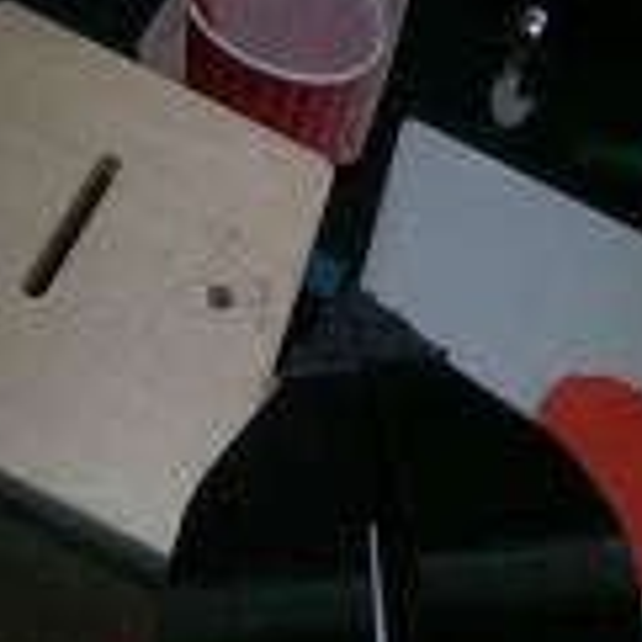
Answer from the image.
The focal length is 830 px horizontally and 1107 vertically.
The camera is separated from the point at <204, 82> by 14.5 in.
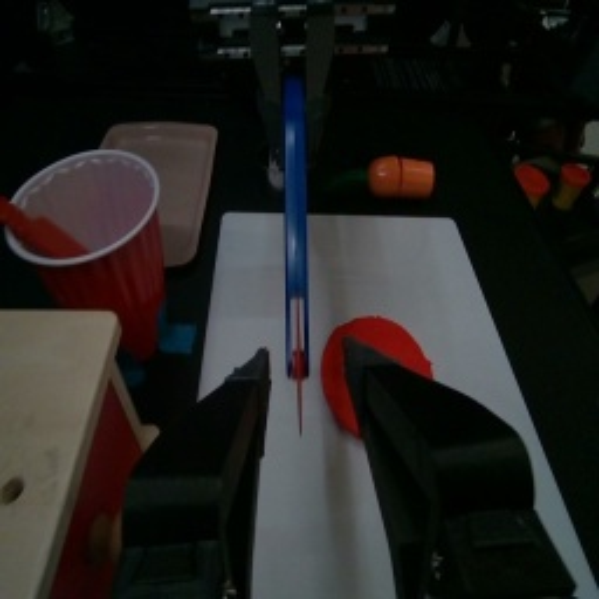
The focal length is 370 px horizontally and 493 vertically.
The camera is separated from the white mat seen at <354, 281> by 14.4 in.
